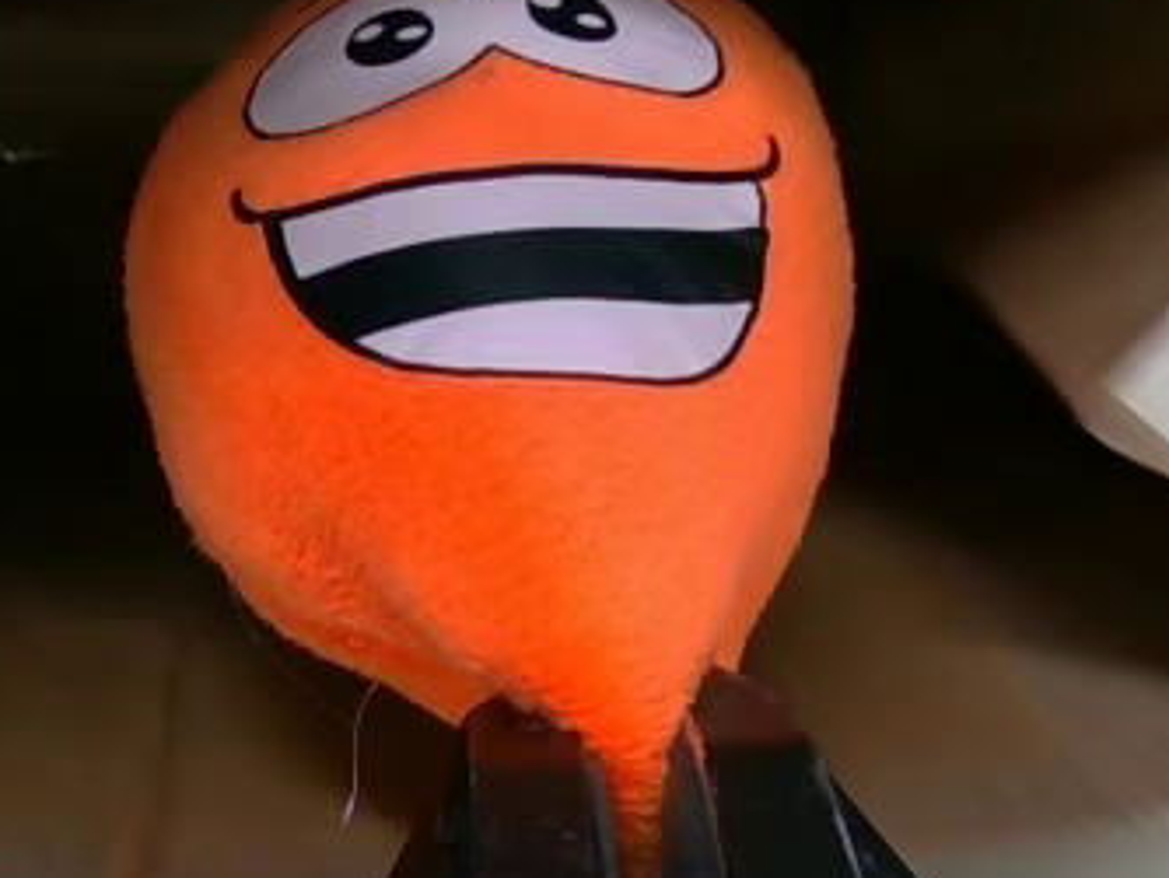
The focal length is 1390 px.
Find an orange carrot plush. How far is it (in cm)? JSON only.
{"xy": [488, 250], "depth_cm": 10.6}
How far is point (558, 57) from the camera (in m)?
0.12
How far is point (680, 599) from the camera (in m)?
0.10
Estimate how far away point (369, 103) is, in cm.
11.7
